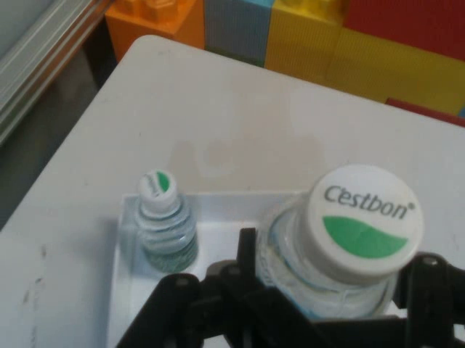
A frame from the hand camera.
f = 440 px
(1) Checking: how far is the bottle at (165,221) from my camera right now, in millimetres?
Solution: 392 mm
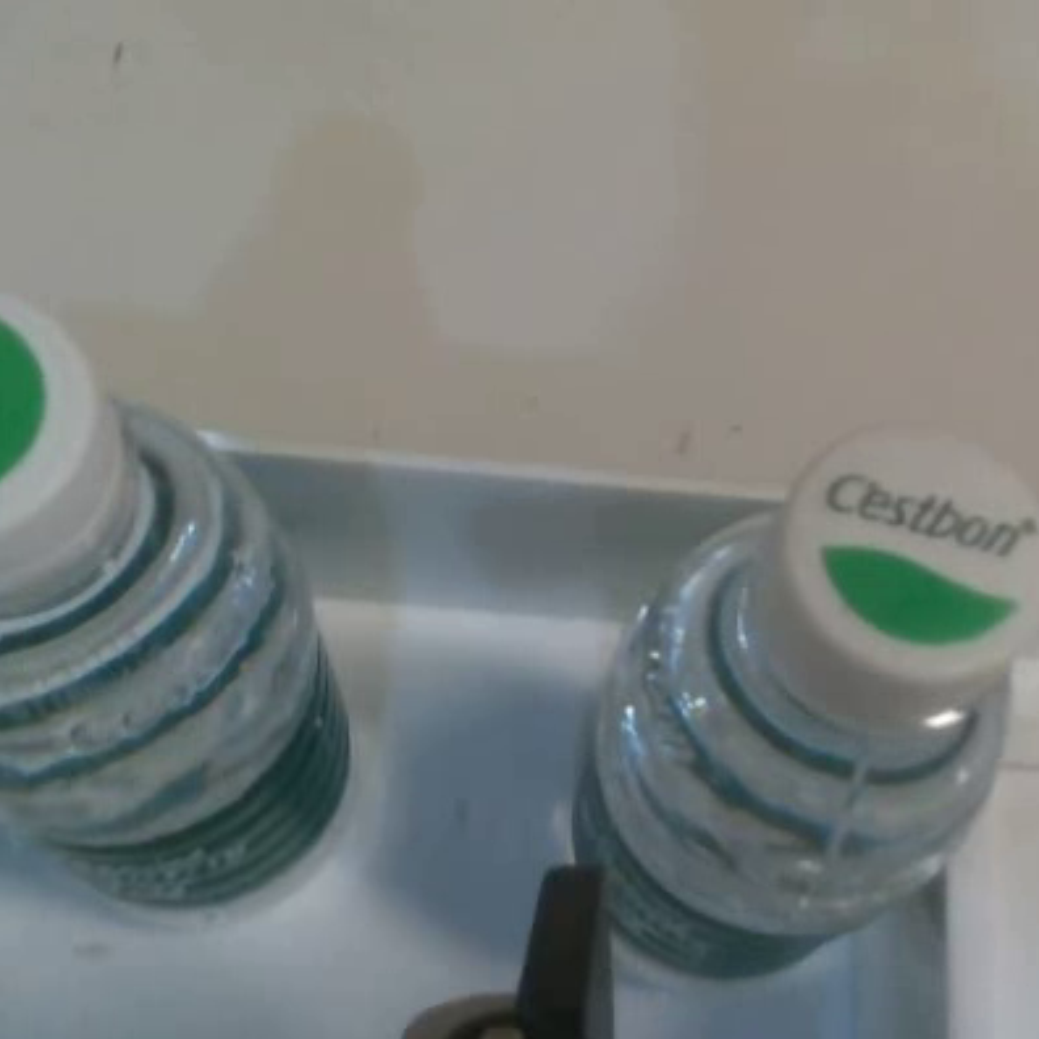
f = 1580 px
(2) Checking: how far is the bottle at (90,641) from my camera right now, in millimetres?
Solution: 194 mm
